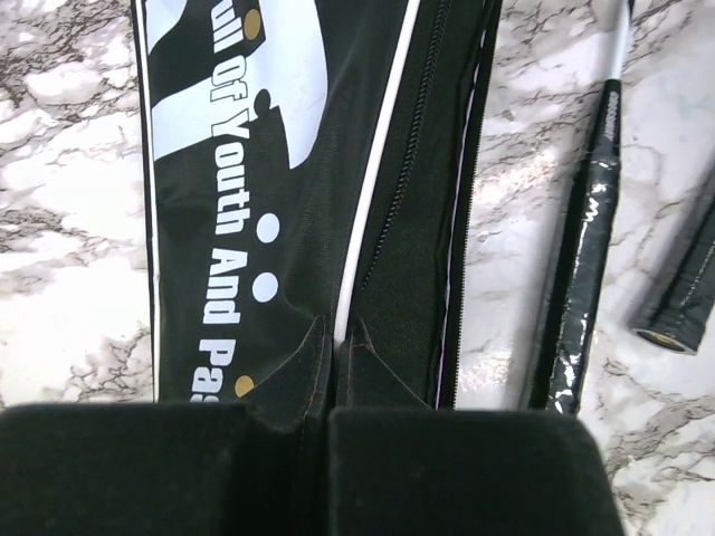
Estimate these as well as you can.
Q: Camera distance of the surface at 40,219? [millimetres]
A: ~235 millimetres.
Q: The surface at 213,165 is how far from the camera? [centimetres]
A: ~19.7 centimetres.
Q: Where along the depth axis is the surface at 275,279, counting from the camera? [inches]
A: ~6.6 inches.
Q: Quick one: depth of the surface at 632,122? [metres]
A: ~0.242 metres.
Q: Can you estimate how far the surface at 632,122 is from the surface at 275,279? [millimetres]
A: ~217 millimetres.
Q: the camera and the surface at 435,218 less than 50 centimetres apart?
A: Yes.
